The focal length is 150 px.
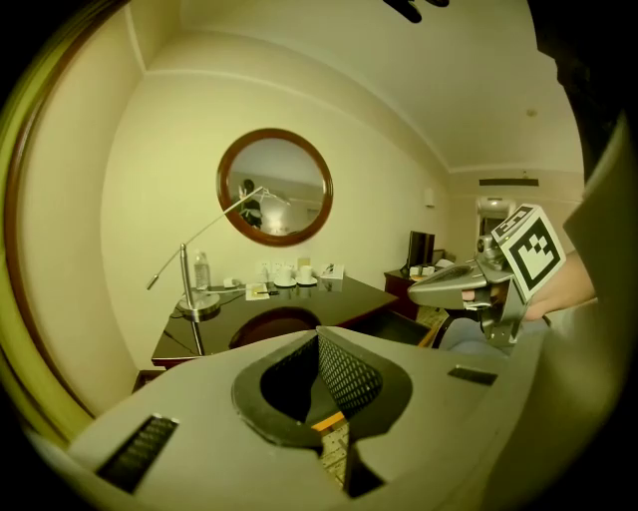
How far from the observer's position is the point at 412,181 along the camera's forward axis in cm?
174.7

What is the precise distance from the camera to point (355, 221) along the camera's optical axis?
1.292 meters

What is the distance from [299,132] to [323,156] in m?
0.256

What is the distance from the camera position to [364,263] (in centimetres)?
141.8

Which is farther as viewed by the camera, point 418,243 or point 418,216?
point 418,216

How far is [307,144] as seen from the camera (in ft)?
3.129

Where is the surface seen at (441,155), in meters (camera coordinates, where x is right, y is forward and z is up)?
(2.614, 2.273, 2.077)

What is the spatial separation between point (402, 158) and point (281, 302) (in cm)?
212.7

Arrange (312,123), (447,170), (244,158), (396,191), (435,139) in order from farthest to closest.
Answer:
1. (447,170)
2. (435,139)
3. (396,191)
4. (312,123)
5. (244,158)

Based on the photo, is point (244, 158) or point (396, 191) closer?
point (244, 158)

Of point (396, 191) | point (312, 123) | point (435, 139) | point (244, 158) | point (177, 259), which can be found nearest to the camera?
point (177, 259)

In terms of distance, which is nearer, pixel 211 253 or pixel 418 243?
pixel 211 253

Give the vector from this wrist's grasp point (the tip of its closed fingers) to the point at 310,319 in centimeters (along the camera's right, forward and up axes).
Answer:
(-3.3, 47.6, -21.7)

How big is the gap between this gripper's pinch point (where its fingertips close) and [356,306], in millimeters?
662

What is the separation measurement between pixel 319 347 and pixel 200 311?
0.645 metres

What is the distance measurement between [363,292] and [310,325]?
463 mm

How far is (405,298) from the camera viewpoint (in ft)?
4.609

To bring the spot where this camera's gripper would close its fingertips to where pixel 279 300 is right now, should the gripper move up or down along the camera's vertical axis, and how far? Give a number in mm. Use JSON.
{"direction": "down", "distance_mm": 183}

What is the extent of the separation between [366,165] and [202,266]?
1.563m

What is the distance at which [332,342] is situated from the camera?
84 mm

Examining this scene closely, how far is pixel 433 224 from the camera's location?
2.264 m

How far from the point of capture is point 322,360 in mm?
92

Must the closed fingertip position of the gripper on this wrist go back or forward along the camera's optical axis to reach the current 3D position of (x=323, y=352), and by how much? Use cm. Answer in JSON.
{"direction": "back", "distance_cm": 1.8}

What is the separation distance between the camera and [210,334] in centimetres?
41.4

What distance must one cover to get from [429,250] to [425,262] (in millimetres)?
198

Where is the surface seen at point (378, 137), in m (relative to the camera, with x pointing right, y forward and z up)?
(0.670, 1.324, 1.270)

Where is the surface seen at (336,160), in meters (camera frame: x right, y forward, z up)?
(0.163, 1.115, 0.772)
